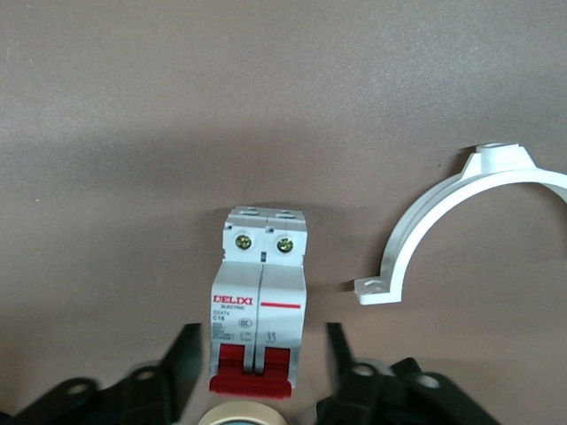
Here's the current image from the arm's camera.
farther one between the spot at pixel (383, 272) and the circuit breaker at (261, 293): the spot at pixel (383, 272)
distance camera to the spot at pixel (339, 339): 0.138 metres
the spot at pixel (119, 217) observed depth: 0.185 metres
